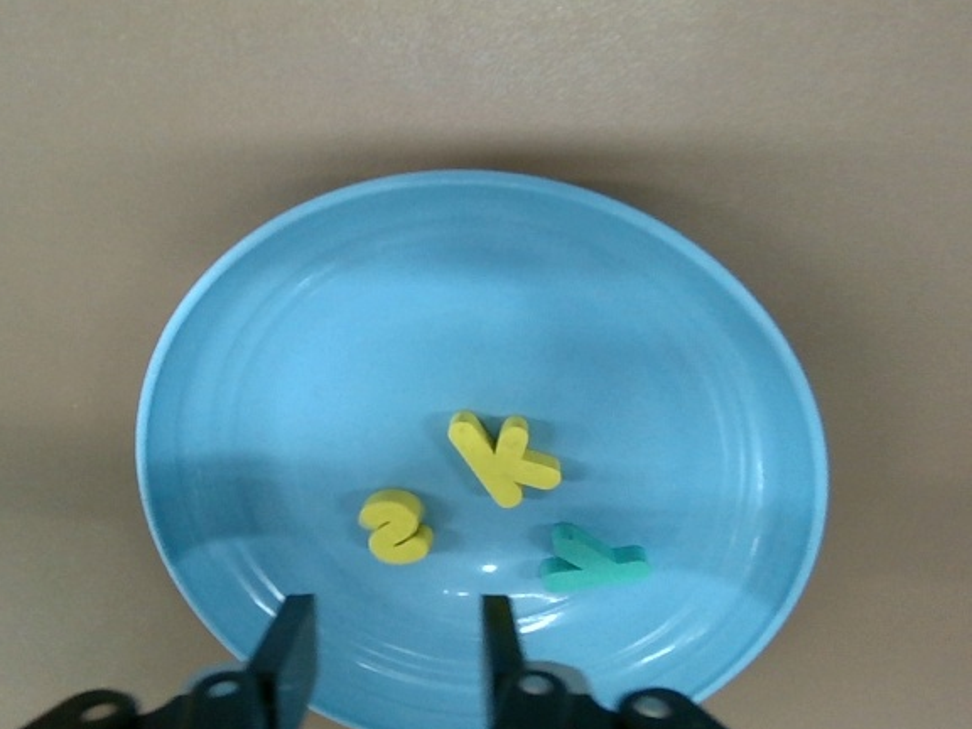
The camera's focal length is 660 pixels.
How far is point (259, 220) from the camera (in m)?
0.187
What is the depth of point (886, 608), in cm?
21.7
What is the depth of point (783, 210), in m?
0.171
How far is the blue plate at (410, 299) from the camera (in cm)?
18.5
